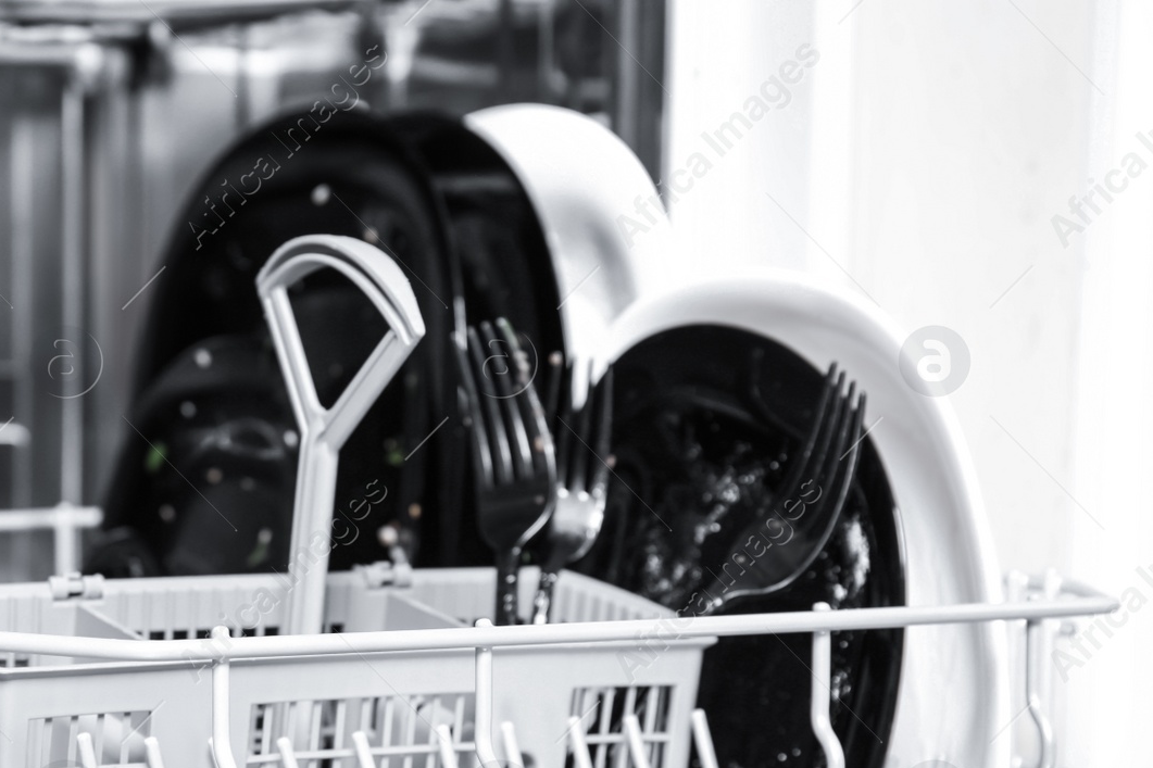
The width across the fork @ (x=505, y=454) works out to 2.7 cm.
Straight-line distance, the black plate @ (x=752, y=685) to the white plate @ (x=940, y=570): 7.5 cm.
